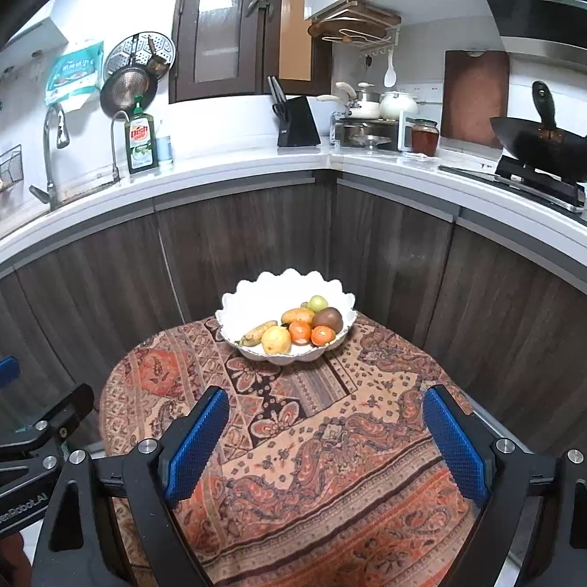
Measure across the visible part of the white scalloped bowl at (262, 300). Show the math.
True span ≈ 27.3 cm
Opposite edges: (220, 325), (352, 308)
Span in the image = √((352 − 220)² + (325 − 308)²) = 133 px
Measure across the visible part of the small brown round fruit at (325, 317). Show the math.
True span ≈ 5.8 cm
Opposite edges: (314, 315), (342, 322)
Span in the image = √((342 − 314)² + (322 − 315)²) = 29 px
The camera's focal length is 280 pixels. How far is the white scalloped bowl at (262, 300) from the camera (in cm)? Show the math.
Distance from the camera = focal length × true span ÷ span in the image = 280 × 27.3 ÷ 133 = 57.5 cm
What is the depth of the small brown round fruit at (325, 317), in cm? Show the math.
Distance from the camera = focal length × true span ÷ span in the image = 280 × 5.8 ÷ 29 = 56.0 cm
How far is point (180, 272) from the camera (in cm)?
59.9
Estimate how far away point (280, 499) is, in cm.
30.9
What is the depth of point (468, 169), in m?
0.828
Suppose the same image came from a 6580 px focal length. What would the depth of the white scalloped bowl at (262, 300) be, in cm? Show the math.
Distance from the camera = focal length × true span ÷ span in the image = 6580 × 27.3 ÷ 133 = 1350.6 cm
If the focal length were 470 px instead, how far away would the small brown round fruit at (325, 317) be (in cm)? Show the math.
Distance from the camera = focal length × true span ÷ span in the image = 470 × 5.8 ÷ 29 = 94.0 cm
